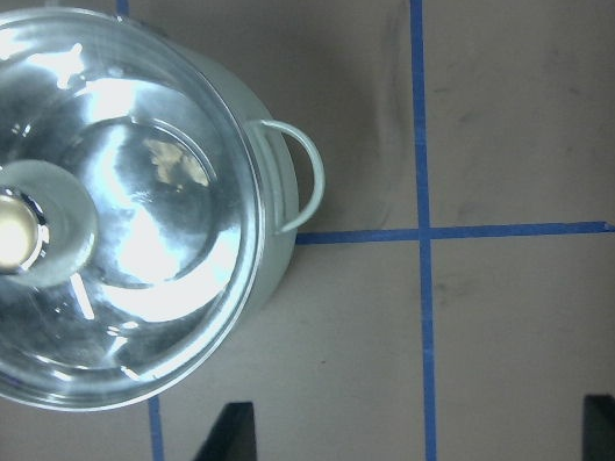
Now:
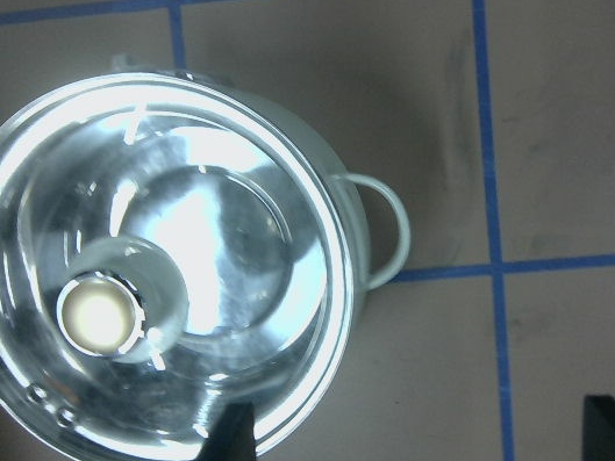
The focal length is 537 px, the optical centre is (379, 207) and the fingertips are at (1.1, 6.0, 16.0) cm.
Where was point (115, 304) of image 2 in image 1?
[21, 223]
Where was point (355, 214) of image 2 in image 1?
[273, 159]
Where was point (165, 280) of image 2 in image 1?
[76, 208]
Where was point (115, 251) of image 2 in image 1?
[30, 174]
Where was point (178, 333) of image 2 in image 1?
[84, 264]
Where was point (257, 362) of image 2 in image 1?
[176, 316]
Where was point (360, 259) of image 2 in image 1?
[276, 202]
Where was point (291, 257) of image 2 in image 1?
[219, 211]
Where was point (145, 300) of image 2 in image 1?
[52, 224]
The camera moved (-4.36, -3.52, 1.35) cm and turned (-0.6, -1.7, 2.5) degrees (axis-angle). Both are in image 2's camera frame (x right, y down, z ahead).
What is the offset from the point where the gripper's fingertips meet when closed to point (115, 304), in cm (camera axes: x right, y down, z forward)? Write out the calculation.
In image 1: (21, 223)
Lens distortion: small
Without the rotation = (21, 223) rotated by (0.6, 1.7, -2.5) degrees = (45, 232)
Shift in y = 232 - 304 = -72 px
Pixels from centre = 232 - 207 = 25 px
Depth = (focal length · move down - pixels from centre · move ahead) / shift = (537 · (-3.52) - 25 · 1.35) / (-72) = (-1890.24 - 33.75) / (-72) = -1923.99 / (-72) = 26.7 cm
Right of the camera = (x - centre x) · depth / focal length = (115 - 379) · 26.7 / 537 = -13.1 cm
Down from the camera = (y - centre y) · depth / focal length = (304 - 207) · 26.7 / 537 = 4.8 cm
From the fingertips = (right, down, depth) - fingertips = (-13.1, 4.8, 26.7) - (1.1, 6.0, 16.0) = (-14.2, -1.2, 10.7) cm
Between the fingers? no
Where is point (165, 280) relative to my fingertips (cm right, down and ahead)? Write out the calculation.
In image 1: (76, 208)
Lens distortion: small
Without the rotation = (76, 208) rotated by (0.6, 1.7, -2.5) degrees = (97, 215)
Shift in x = 97 - 165 = -68 px
Pixels from centre = 97 - 379 = -282 px
Depth = (focal length · move right - pixels from centre · move ahead) / shift = (537 · (-4.36) - (-282) · 1.35) / (-68) = (-2341.32 - (-380.7)) / (-68) = -1960.62 / (-68) = 28.8 cm
Right of the camera = (x - centre x) · depth / focal length = (165 - 379) · 28.8 / 537 = -11.5 cm
Down from the camera = (y - centre y) · depth / focal length = (280 - 207) · 28.8 / 537 = 3.9 cm
From the fingertips = (right, down, depth) - fingertips = (-11.5, 3.9, 28.8) - (1.1, 6.0, 16.0) = (-12.6, -2.1, 12.8) cm
Between the fingers? no
